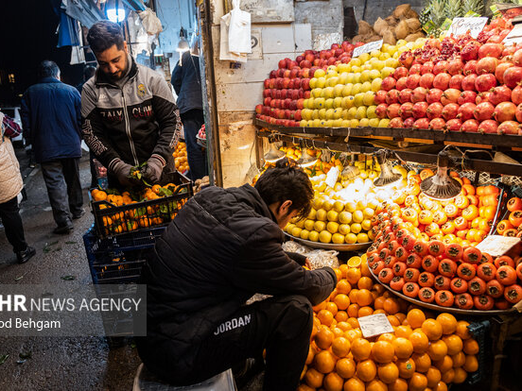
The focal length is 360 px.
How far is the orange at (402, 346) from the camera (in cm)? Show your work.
Endpoints: (402, 337), (402, 359)
Physical size ≈ 13.7 cm
Size in pixels = 359 - 337 = 22 px
Distance = focal length × physical size / size in pixels = 360 × 13.7 / 22 = 224.2 cm
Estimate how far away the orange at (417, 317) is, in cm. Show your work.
Endpoints: (416, 308), (416, 328)
Physical size ≈ 14.1 cm
Size in pixels = 328 - 308 = 20 px
Distance = focal length × physical size / size in pixels = 360 × 14.1 / 20 = 253.8 cm
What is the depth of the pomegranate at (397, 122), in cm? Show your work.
Endpoints: (388, 123), (403, 123)
Physical size ≈ 12.9 cm
Size in pixels = 403 - 388 = 15 px
Distance = focal length × physical size / size in pixels = 360 × 12.9 / 15 = 309.6 cm
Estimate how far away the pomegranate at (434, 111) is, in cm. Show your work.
Endpoints: (434, 102), (434, 118)
Physical size ≈ 12.0 cm
Size in pixels = 118 - 102 = 16 px
Distance = focal length × physical size / size in pixels = 360 × 12.0 / 16 = 270.0 cm
